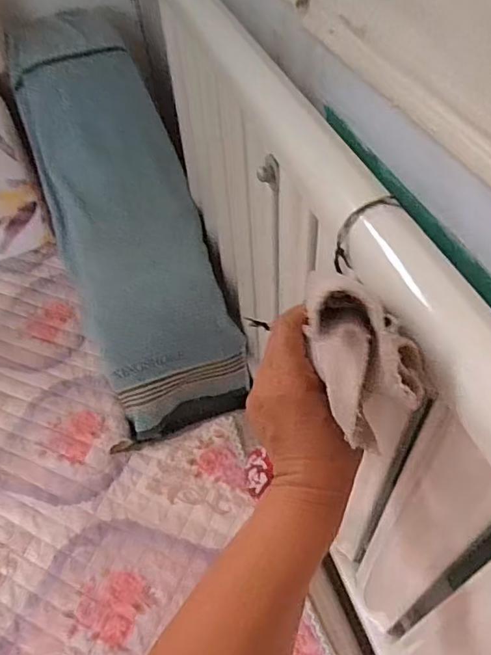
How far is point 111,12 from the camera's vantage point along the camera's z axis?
115.4cm

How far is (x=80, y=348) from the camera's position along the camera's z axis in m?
0.920

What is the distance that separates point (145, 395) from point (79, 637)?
0.330 m

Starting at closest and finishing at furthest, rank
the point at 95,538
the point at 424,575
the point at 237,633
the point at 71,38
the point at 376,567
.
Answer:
the point at 237,633, the point at 424,575, the point at 376,567, the point at 95,538, the point at 71,38

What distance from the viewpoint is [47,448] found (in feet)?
2.671

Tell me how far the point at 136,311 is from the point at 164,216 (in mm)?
186

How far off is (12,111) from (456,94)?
3.086 ft

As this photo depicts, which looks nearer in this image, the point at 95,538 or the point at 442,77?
the point at 442,77

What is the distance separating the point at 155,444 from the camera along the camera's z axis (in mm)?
820

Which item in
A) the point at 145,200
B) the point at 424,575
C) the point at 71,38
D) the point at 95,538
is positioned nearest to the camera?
the point at 424,575

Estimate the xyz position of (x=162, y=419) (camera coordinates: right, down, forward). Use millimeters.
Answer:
(-131, 146, 818)

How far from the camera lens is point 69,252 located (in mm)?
887

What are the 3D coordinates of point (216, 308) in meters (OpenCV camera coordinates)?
(-0.046, -0.030, 0.835)

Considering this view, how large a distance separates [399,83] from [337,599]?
608mm

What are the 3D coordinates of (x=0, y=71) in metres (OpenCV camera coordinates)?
(-0.460, -0.480, 0.979)

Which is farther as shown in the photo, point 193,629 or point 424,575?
point 424,575

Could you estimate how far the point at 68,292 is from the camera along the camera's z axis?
1.017 m

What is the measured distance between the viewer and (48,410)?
861 millimetres

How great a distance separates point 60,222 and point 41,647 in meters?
0.657

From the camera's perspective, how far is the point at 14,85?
990 mm

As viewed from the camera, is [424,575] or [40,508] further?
[40,508]

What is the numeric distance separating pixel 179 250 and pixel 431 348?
0.616m

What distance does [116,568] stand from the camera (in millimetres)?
709
